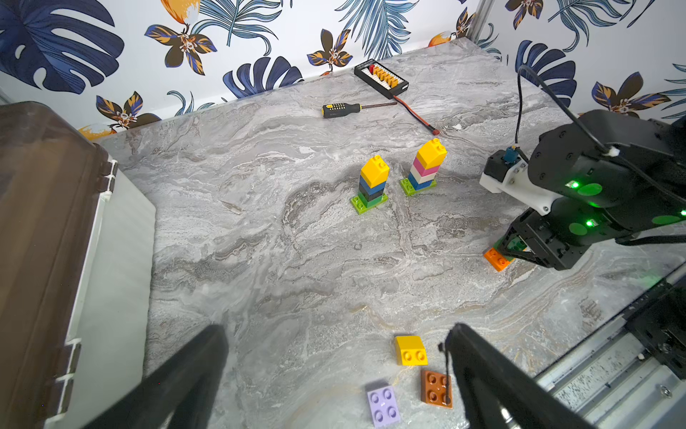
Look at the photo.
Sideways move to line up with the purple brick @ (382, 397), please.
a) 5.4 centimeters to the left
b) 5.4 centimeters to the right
b
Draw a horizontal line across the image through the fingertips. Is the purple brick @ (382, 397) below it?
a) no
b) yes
b
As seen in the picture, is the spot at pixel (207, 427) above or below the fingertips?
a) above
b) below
b
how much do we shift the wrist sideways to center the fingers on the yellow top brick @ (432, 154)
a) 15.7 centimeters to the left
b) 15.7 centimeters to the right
b
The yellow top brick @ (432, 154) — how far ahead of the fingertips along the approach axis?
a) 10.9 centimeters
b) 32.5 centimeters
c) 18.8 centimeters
b
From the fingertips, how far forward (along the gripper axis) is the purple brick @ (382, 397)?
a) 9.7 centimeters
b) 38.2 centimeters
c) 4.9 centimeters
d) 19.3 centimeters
a
